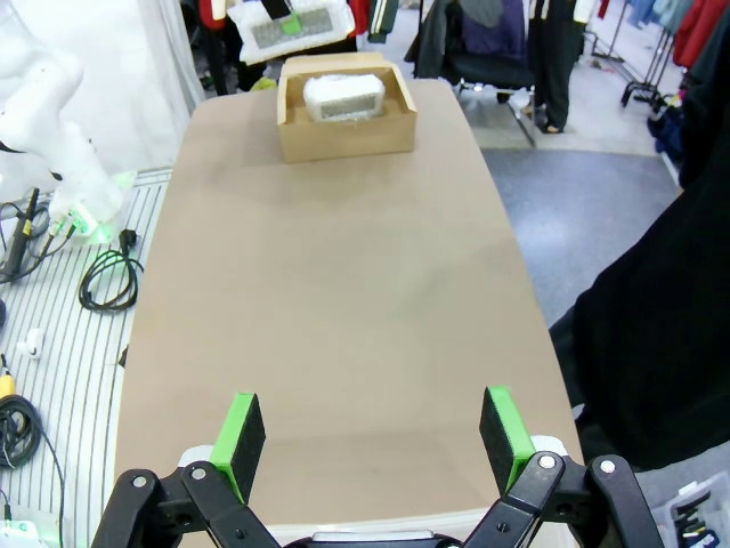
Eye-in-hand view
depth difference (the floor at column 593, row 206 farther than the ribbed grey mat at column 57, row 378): 51.7 inches
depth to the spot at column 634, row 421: 20.6 inches
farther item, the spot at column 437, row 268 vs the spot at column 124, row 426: The spot at column 437, row 268
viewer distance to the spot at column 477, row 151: 29.8 inches
